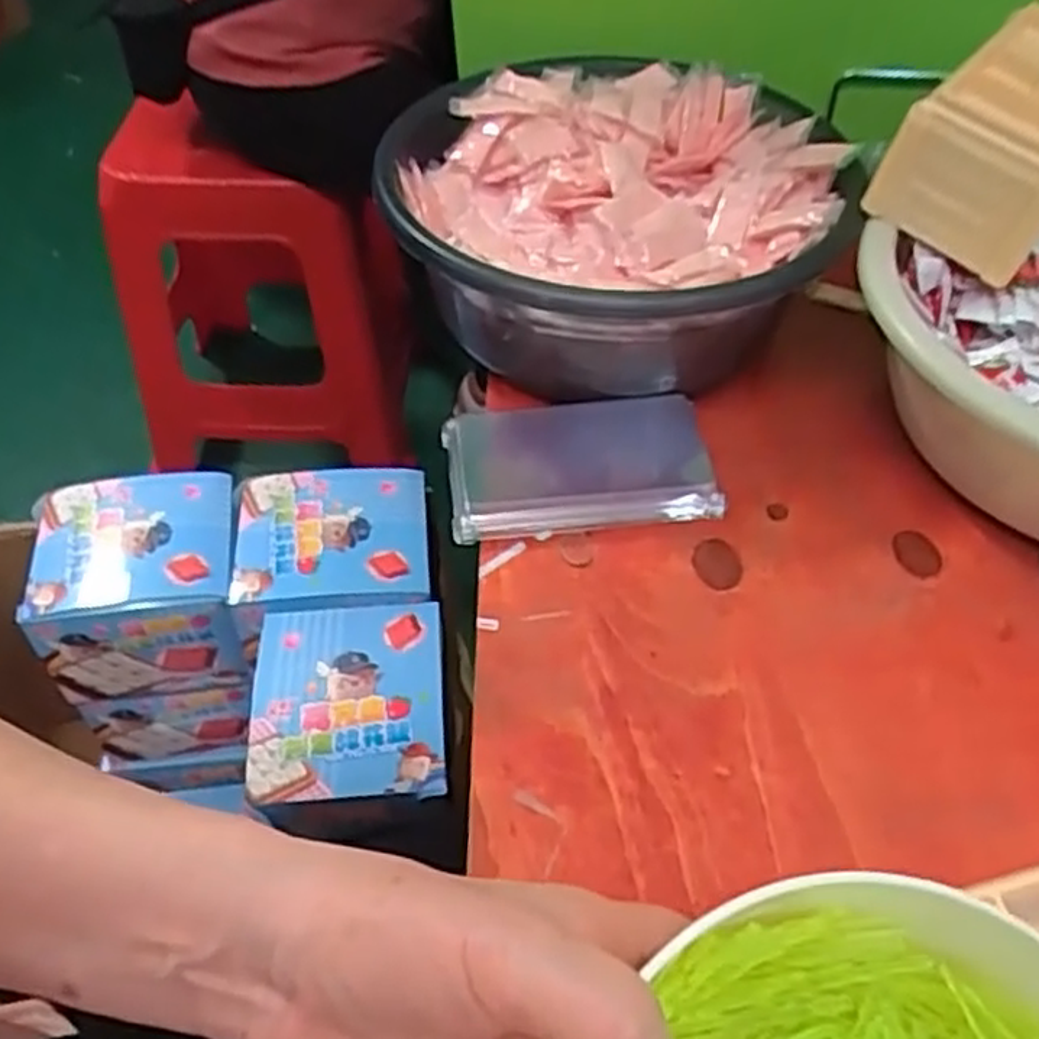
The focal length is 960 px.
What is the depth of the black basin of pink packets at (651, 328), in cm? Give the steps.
Opposite edges: (381, 140), (849, 251)
Real size ≈ 27.9 cm
Size in pixels = sqrt((849 - 381)^2 + (251 - 140)^2) = 481 px
Depth = focal length * real size / size in pixels = 960 * 27.9 / 481 = 55.7 cm
